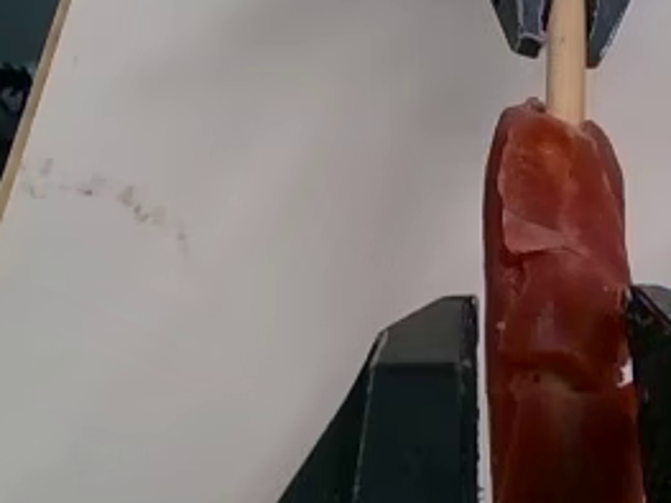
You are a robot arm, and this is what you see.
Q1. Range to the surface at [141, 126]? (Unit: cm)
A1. 29.7 centimeters.

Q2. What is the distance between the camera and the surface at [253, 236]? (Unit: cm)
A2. 27.8 centimeters.

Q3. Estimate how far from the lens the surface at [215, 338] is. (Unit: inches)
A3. 10.4 inches.

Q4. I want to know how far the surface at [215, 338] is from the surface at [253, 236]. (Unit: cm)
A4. 3.1 centimeters.

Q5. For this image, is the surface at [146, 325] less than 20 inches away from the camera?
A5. Yes.

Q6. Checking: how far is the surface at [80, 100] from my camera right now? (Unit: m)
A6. 0.301 meters.

